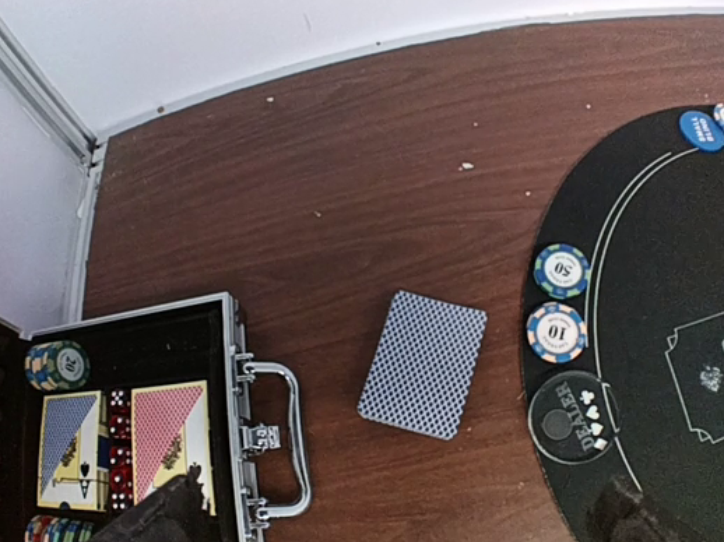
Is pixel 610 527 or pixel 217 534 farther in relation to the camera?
pixel 217 534

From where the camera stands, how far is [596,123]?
37.0 cm

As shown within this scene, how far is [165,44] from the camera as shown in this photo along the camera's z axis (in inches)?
17.07

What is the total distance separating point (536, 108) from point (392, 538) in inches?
14.45

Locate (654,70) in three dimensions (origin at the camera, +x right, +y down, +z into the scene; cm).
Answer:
(30.0, -20.8, 39.0)

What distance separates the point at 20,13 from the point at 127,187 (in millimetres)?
230

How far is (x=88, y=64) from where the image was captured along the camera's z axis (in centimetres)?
42.9

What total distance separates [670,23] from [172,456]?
66.1cm

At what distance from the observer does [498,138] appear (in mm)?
379

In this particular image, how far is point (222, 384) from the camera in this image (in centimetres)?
29.1

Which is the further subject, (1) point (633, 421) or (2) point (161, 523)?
(1) point (633, 421)

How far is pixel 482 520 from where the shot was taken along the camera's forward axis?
0.256 m

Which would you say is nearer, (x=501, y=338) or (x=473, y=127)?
(x=501, y=338)

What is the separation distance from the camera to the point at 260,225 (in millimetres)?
381

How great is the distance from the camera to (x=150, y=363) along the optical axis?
0.333 metres

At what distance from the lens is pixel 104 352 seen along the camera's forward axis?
342 millimetres

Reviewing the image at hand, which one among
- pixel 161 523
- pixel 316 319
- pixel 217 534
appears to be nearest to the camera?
pixel 161 523

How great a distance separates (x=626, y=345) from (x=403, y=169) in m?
0.222

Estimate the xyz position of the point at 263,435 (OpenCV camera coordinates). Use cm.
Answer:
(-6.3, 10.3, 28.1)

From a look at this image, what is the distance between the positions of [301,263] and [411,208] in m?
0.095

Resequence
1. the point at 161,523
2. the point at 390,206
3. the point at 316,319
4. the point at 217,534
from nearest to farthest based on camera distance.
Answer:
the point at 161,523, the point at 217,534, the point at 316,319, the point at 390,206

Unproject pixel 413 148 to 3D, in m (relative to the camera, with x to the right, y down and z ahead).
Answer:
(0.043, -0.104, 0.389)

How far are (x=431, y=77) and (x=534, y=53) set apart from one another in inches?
4.47
